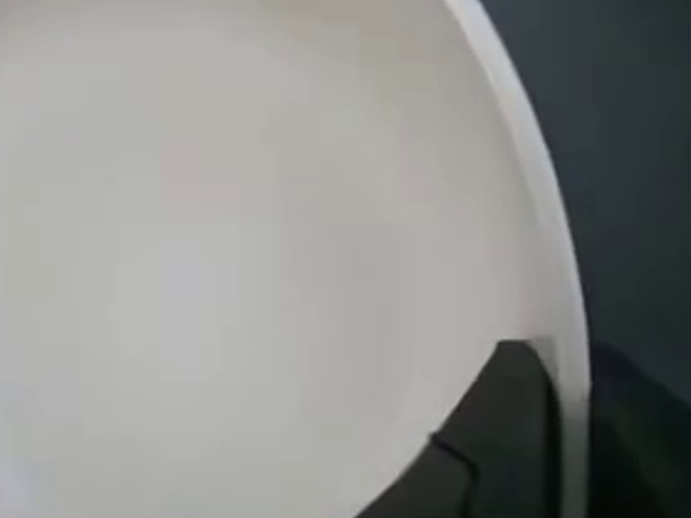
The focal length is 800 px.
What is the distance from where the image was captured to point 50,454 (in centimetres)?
17.1

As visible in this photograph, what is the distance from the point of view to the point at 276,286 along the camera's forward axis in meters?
0.16

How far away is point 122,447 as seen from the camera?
0.553ft

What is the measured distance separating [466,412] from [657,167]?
4.49 inches

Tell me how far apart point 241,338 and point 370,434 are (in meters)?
0.03

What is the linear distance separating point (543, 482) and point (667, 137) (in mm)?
128

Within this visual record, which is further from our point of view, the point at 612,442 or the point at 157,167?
the point at 157,167

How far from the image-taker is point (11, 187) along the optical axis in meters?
0.17

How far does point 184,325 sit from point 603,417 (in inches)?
4.09

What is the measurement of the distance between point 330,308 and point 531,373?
2.74 inches

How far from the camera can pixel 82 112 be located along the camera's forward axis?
162mm

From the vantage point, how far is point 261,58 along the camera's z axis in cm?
15.0

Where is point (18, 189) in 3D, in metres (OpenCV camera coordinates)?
(-0.062, -0.014, 0.167)

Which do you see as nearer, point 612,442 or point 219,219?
point 612,442

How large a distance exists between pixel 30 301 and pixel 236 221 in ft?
0.14

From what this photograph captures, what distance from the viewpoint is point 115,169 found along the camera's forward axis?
163 millimetres

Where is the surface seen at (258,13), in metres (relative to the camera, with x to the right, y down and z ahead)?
(-0.015, -0.043, 0.145)

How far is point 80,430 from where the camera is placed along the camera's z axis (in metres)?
0.17

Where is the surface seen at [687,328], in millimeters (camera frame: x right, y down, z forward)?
(78, 16, 172)

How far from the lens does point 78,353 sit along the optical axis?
170 mm
